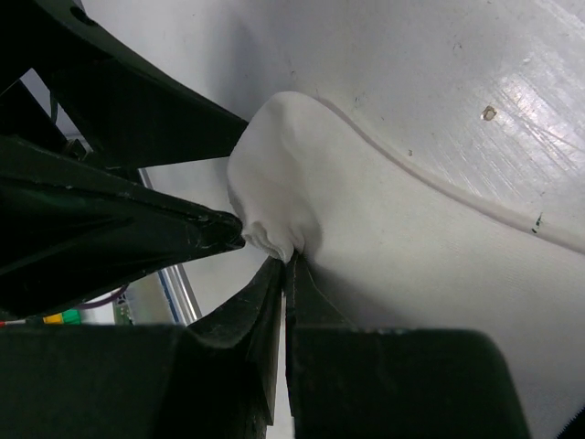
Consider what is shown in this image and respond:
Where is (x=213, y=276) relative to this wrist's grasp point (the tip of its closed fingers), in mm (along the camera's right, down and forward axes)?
(-57, 24, 110)

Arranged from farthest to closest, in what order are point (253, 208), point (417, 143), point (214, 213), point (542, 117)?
point (253, 208)
point (214, 213)
point (417, 143)
point (542, 117)

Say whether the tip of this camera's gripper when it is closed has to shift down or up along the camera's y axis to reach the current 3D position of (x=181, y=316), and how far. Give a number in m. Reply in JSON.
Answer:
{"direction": "down", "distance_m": 0.083}

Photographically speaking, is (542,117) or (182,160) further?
(182,160)

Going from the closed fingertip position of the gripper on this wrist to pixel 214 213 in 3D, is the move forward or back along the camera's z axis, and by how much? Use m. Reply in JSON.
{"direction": "back", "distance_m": 0.033}

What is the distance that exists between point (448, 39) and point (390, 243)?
5.6cm

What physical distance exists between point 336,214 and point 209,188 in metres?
0.12

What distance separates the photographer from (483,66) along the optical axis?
76mm

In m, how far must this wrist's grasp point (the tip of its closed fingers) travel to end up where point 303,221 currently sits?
0.02

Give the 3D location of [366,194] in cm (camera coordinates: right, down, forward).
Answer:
(2.1, -0.7, 11.2)

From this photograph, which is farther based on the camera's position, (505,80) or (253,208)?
(253,208)

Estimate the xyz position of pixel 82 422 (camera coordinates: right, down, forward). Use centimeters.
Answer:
(-1.8, 1.7, 2.9)

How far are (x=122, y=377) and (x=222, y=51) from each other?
0.17 m

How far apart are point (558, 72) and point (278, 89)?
0.317 ft

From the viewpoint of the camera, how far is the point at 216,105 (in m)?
0.15

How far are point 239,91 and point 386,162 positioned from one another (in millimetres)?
92

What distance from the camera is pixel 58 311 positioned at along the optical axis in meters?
0.12

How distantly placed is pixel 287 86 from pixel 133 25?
0.749 feet

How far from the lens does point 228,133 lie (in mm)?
156

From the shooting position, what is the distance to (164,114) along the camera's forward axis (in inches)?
5.85

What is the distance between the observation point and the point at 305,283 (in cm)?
10.7

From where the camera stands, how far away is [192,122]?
0.15m

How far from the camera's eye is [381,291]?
116mm

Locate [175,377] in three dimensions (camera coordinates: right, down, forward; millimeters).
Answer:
(-11, 15, 33)

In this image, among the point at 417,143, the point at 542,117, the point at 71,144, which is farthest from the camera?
the point at 71,144

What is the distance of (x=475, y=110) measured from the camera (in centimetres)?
7.9
